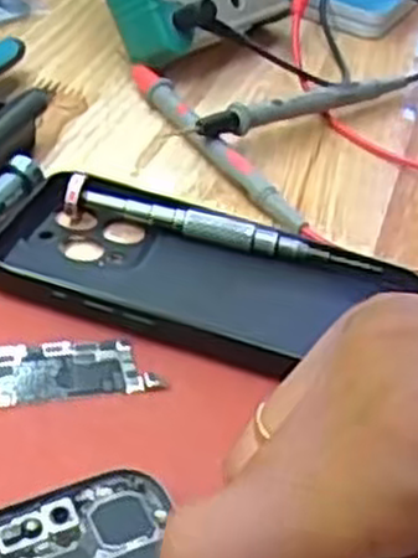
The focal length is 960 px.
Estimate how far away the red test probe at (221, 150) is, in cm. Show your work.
Edges: (131, 66), (300, 234)
True size across the view ≈ 10.2 cm
Apparent size = √((300 − 131)² + (234 − 66)²) = 238 px
Distance from the camera = focal length × true size / apparent size = 960 × 10.2 / 238 = 41.1 cm
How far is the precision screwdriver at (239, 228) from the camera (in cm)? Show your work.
Edges: (63, 200), (377, 268)
True size across the view ≈ 12.0 cm
Apparent size = √((377 − 63)² + (268 − 200)²) = 321 px
Distance from the camera = focal length × true size / apparent size = 960 × 12.0 / 321 = 35.9 cm
